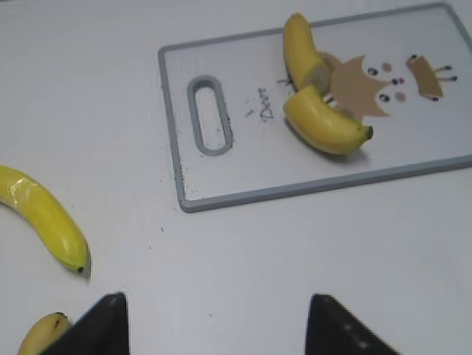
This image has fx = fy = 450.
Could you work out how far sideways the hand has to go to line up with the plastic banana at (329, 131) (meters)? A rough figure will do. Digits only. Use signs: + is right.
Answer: +0.11
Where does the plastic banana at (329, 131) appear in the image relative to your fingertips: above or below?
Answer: above
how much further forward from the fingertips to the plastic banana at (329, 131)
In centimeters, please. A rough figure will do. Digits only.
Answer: 33
